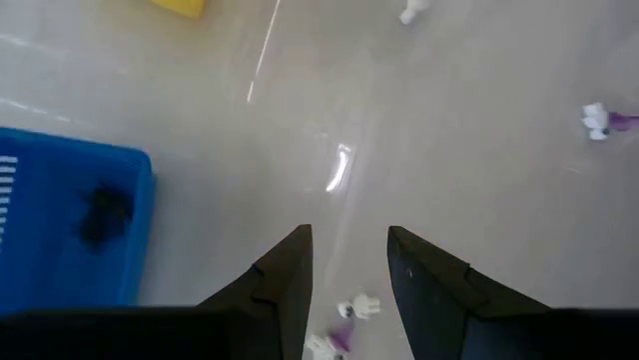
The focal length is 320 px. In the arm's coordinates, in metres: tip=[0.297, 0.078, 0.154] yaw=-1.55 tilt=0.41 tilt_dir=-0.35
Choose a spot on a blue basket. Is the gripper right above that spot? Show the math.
Blue basket: pixel (60, 230)
Where the gripper would land: (305, 212)
Error right in the image: about -0.179 m
Error up in the image: about -0.010 m
Image right, in the arm's axes = (cos(yaw), sin(yaw)) = (cos(-1.55), sin(-1.55)) = (0.021, -1.000)
Image up, in the arm's axes = (-sin(yaw), cos(yaw)) = (1.000, 0.021)
Move = error right * image right + error up * image up = -0.179 * (0.021, -1.000) + (-0.010) * (1.000, 0.021) = (-0.014, 0.179) m
Target = tip + move = (0.297, 0.078) + (-0.014, 0.179) = (0.283, 0.257) m
Distance to move = sqrt((-0.014)^2 + 0.179^2) = 0.180 m
Lined up (within 0.02 m)? 0.180 >= 0.02, so no
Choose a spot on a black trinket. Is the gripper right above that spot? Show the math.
Black trinket: pixel (105, 211)
Where the gripper would land: (305, 212)
Error right in the image: about -0.149 m
Error up in the image: about 0.003 m
Image right, in the arm's axes = (cos(yaw), sin(yaw)) = (cos(-1.55), sin(-1.55)) = (0.021, -1.000)
Image up, in the arm's axes = (-sin(yaw), cos(yaw)) = (1.000, 0.021)
Move = error right * image right + error up * image up = -0.149 * (0.021, -1.000) + 0.003 * (1.000, 0.021) = (0.000, 0.149) m
Target = tip + move = (0.297, 0.078) + (0.000, 0.149) = (0.297, 0.227) m
Distance to move = sqrt(0.000^2 + 0.149^2) = 0.149 m
Lined up (within 0.02 m)? 0.149 >= 0.02, so no
